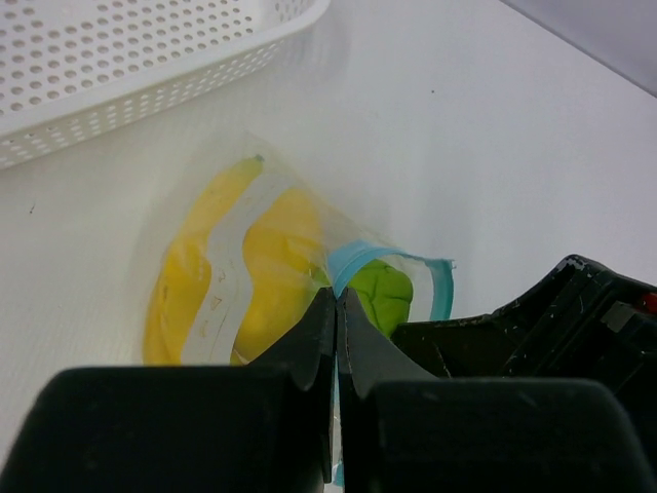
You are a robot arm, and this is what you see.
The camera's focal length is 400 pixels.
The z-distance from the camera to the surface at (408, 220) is 15 inches.
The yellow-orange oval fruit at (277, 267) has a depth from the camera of 11 inches.
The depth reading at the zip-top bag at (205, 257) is 11 inches.
